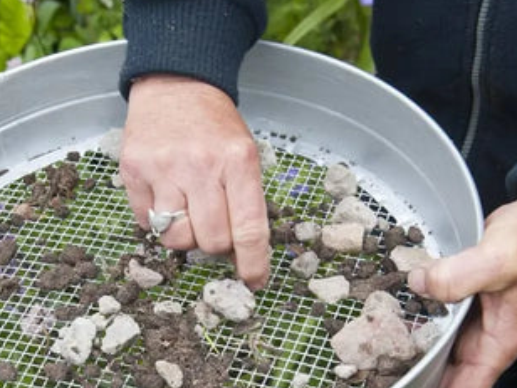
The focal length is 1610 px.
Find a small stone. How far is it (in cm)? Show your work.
Position in the image: (230, 299)
Opposite edges: (203, 286), (252, 309)
Span in the image = sqrt((252 - 203)**2 + (309 - 286)**2) = 54 px
Physical span ~ 3.0 cm
Distance from the camera = focal length * physical span / span in the image = 1610 * 3.0 / 54 = 89.4 cm
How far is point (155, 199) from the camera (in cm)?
89.3
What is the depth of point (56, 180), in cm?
98.8
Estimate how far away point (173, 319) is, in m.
0.91
